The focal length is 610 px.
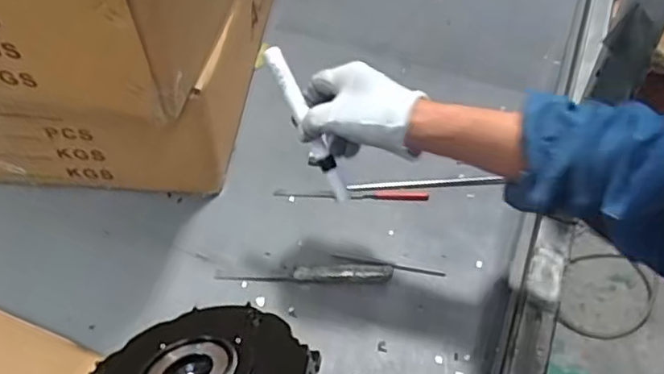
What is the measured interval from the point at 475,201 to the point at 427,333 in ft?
0.587

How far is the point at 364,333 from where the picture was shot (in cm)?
59.8

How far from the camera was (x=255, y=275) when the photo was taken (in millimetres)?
635

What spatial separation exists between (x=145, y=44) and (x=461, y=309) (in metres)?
0.382

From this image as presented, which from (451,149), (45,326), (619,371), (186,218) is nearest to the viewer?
(451,149)

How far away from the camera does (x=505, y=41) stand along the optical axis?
1.117 m

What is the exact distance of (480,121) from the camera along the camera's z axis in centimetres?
47.5

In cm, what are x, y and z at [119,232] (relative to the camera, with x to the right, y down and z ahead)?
(-22.3, 4.7, 66.4)

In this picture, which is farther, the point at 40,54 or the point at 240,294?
the point at 240,294

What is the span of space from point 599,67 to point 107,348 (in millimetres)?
527

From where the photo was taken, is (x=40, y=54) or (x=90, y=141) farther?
(x=90, y=141)

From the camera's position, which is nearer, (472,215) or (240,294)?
(240,294)

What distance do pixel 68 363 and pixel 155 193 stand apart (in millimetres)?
196

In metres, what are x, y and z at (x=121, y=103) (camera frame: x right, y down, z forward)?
(-0.179, -0.072, 0.530)

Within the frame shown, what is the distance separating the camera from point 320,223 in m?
0.675

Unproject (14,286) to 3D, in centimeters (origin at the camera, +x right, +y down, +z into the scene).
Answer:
(-31.2, 9.7, 63.3)

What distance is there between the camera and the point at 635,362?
1385 millimetres

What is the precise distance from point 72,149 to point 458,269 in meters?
0.419

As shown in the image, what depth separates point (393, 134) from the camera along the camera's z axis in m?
0.473

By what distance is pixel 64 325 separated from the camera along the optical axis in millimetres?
608

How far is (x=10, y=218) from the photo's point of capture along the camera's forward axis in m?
0.669

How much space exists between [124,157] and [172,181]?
0.057 meters

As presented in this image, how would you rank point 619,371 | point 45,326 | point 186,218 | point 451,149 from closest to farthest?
point 451,149 → point 45,326 → point 186,218 → point 619,371
